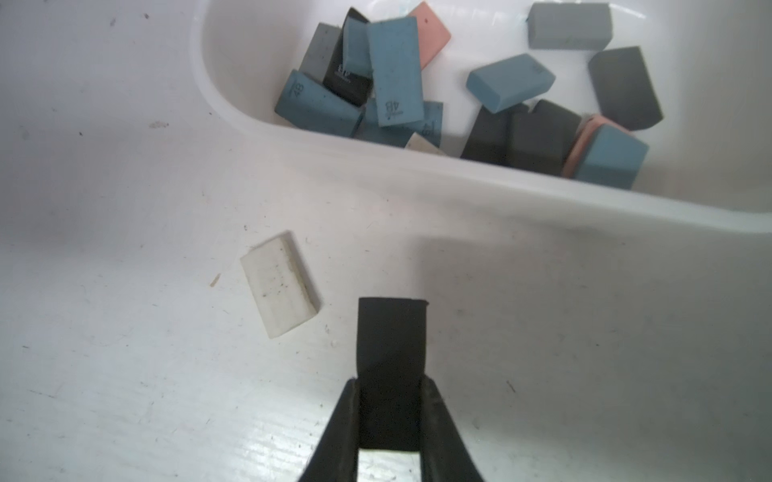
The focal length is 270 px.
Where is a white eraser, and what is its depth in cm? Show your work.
Pixel: (280, 283)
Opposite edges: (262, 242), (297, 326)
Span in pixels = sqrt((297 - 262)**2 + (326 - 242)**2) = 91 px
Physical span ~ 4.6 cm
Depth = focal length * physical span / span in pixels = 270 * 4.6 / 91 = 13.6 cm
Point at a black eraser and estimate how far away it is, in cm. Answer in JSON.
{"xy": [391, 334], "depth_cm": 9.1}
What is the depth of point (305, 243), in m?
0.16
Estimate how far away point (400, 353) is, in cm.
9.0
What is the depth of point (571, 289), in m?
0.14
